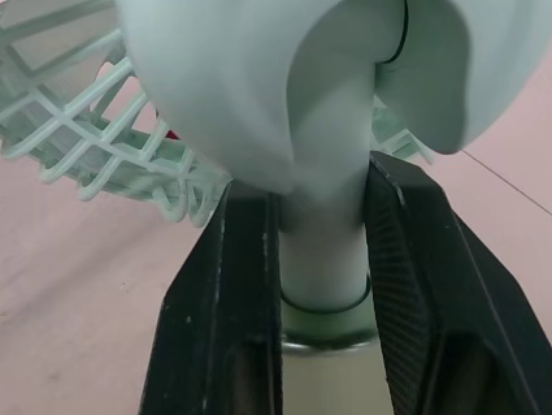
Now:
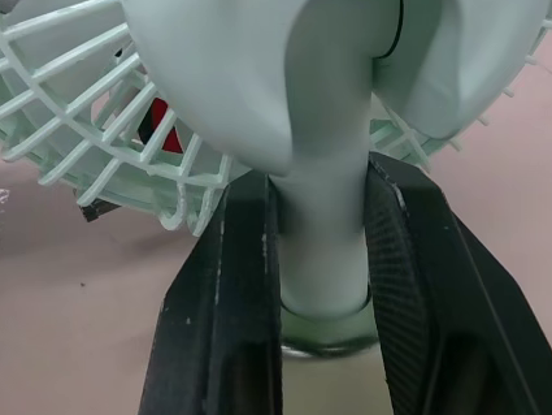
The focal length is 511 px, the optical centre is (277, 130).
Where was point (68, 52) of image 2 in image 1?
moved
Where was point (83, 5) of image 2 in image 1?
moved
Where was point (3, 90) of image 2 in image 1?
moved
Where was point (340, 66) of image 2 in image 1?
moved
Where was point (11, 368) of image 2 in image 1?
out of view
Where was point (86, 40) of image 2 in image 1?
moved
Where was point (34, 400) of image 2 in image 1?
out of view
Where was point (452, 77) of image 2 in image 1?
moved
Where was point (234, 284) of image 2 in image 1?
on the gripper
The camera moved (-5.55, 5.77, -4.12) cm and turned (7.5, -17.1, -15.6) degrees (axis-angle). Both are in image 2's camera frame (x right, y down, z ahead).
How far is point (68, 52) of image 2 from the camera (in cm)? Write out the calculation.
In image 1: it moved, so can't triangulate
Estimated depth ≈ 8.0 cm
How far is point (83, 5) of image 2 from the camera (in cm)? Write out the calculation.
In image 1: it moved, so can't triangulate
Estimated depth ≈ 7.8 cm
